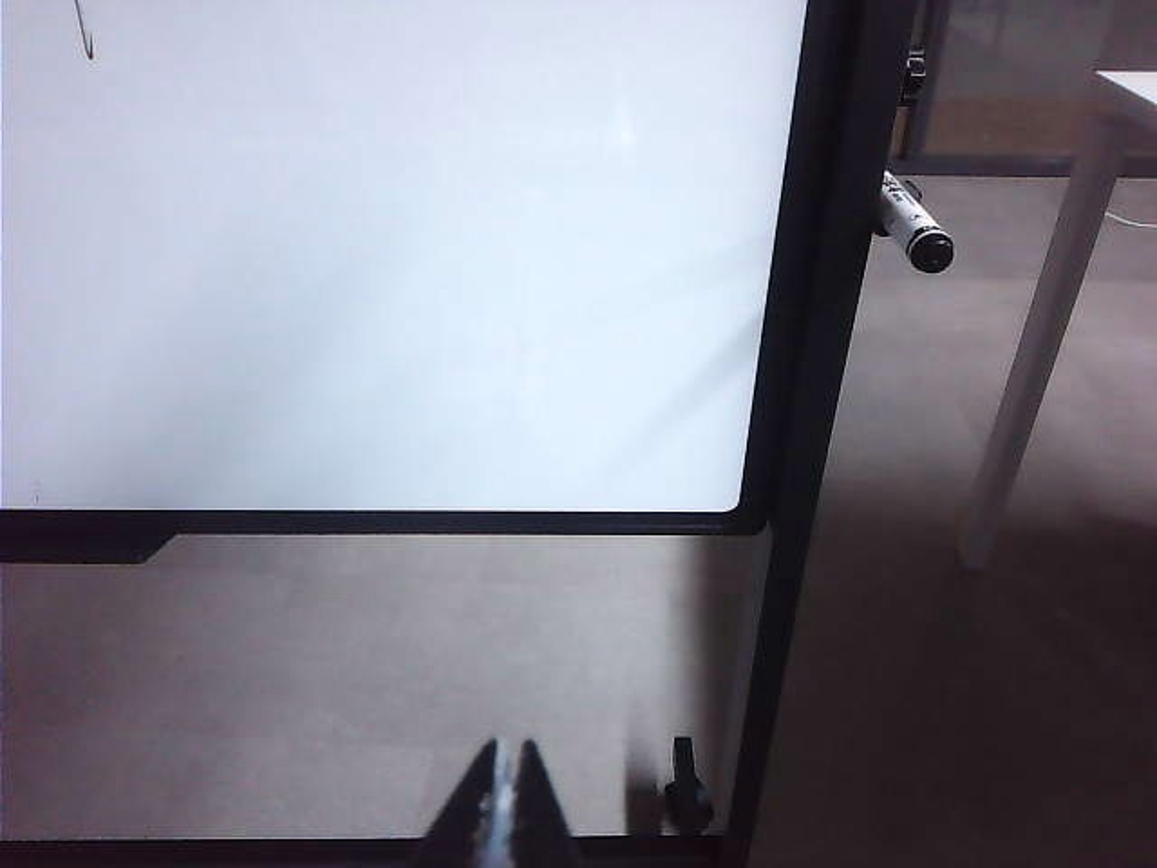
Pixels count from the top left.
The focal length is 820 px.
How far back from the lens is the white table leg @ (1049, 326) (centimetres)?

116.8

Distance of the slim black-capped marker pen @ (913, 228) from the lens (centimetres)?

31.8

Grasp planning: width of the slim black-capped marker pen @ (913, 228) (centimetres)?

1.7

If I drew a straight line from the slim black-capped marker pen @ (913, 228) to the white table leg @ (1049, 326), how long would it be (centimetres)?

100.2

